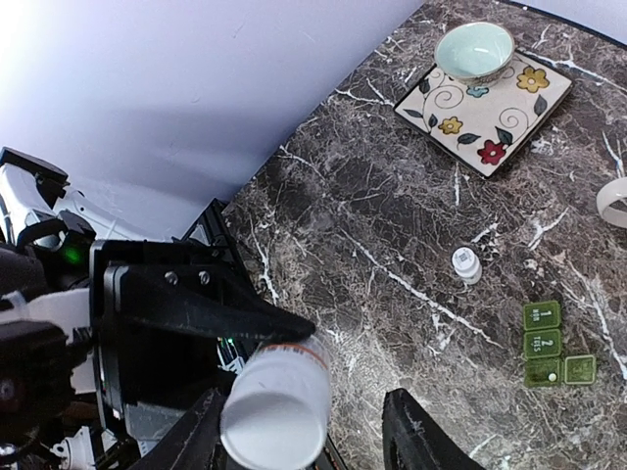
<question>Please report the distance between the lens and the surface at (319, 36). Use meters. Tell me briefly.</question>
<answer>Close to 0.58m.</answer>
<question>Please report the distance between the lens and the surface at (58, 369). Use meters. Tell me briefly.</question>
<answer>Close to 0.09m.</answer>
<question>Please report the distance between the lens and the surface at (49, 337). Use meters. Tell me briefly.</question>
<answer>Close to 0.09m.</answer>
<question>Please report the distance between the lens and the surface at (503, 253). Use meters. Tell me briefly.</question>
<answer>Close to 0.34m.</answer>
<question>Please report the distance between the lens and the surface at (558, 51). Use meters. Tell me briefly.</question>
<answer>Close to 0.36m.</answer>
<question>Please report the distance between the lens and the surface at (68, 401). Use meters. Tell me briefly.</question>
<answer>Close to 0.09m.</answer>
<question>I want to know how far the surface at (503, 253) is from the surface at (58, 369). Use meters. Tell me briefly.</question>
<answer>0.41m</answer>
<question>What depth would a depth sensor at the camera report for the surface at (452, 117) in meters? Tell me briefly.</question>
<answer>Around 0.43m.</answer>
